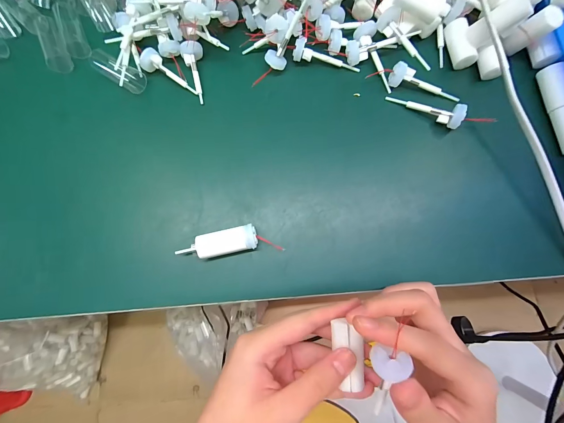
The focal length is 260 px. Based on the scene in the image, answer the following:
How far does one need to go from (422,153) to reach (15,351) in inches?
41.03

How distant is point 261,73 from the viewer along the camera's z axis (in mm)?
262

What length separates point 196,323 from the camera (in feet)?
2.559

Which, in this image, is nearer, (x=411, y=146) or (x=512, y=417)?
(x=411, y=146)

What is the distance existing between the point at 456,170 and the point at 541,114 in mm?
95

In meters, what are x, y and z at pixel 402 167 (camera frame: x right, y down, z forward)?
(0.111, -0.041, 0.244)

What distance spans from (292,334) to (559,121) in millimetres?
291

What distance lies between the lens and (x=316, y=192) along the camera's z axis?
0.784 feet

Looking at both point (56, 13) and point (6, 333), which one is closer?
point (56, 13)

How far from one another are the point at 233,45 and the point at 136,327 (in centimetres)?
103.1

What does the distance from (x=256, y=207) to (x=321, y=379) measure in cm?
13.9

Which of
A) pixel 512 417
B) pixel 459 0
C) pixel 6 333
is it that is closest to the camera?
pixel 459 0

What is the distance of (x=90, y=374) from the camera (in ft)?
2.848

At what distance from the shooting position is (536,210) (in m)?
0.232

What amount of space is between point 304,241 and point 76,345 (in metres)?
0.931

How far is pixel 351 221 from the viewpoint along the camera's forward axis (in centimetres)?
23.6

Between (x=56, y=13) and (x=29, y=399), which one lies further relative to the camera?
(x=29, y=399)

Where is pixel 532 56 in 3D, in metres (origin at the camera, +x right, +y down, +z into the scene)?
(0.234, -0.145, 0.247)

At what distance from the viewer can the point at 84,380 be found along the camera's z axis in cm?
86.2

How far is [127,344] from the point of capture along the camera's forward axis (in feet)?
3.114

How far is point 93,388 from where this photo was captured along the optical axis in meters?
0.911

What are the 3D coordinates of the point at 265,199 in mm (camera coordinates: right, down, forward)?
(-15, -11, 239)

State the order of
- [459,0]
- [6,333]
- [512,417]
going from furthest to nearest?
[512,417] → [6,333] → [459,0]
